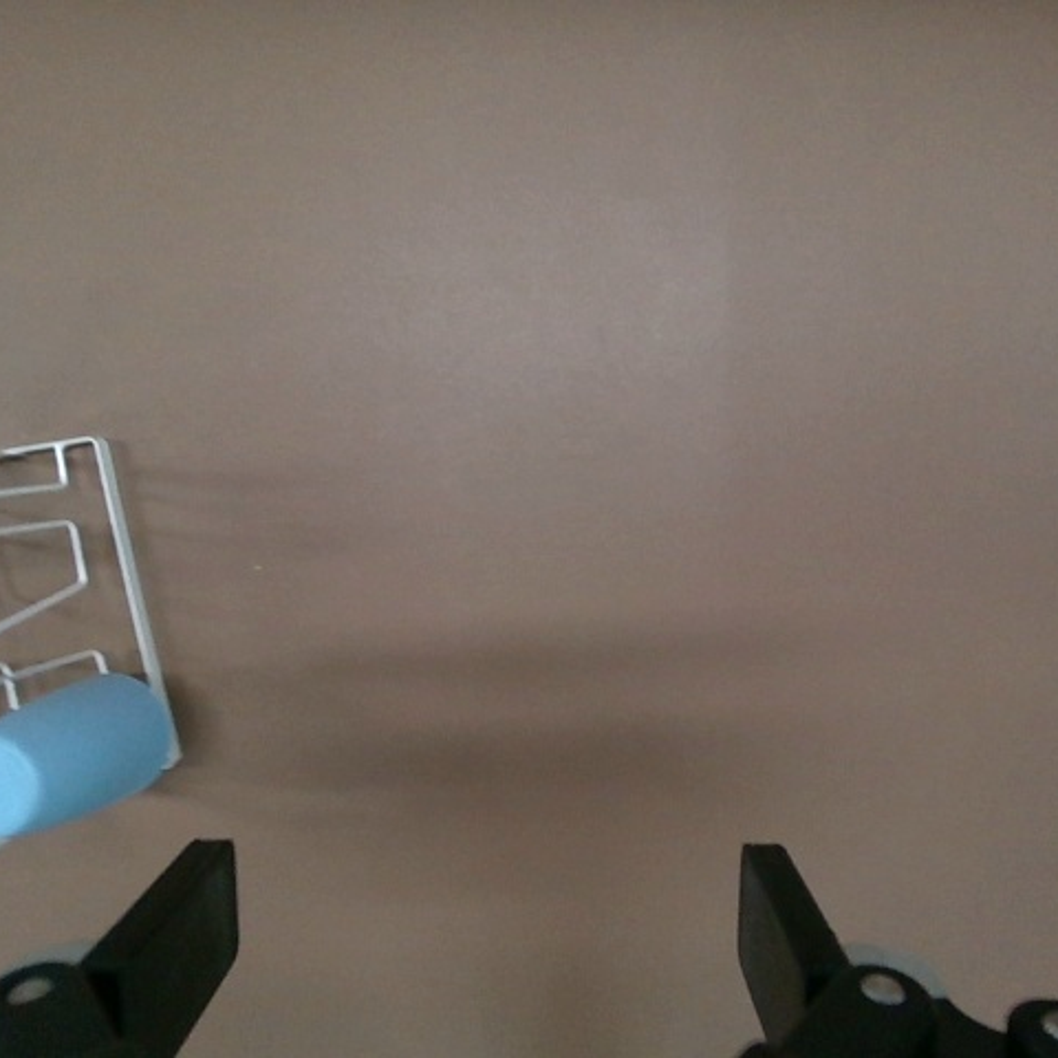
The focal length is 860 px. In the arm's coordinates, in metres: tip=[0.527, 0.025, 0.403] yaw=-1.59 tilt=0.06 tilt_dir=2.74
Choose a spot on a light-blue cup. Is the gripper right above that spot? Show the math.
Light-blue cup: at (82, 748)
Where the gripper would land: (545, 546)
Offset right in the picture ≈ -0.250 m
Offset up in the picture ≈ -0.089 m
Picture right, in the arm's axes = (cos(yaw), sin(yaw)) = (cos(-1.59), sin(-1.59)) = (-0.019, -1.000)
Picture up, in the arm's axes = (-sin(yaw), cos(yaw)) = (1.000, -0.019)
Move = offset right × picture right + offset up × picture up = -0.250 × (-0.019, -1.000) + (-0.089) × (1.000, -0.019) = (-0.084, 0.252) m
Goal = tip + move = (0.527, 0.025) + (-0.084, 0.252) = (0.443, 0.277) m
Distance to move = √((-0.084)² + 0.252²) = 0.266 m
Lined up (within 0.02 m)? 0.266 ≥ 0.02, so no
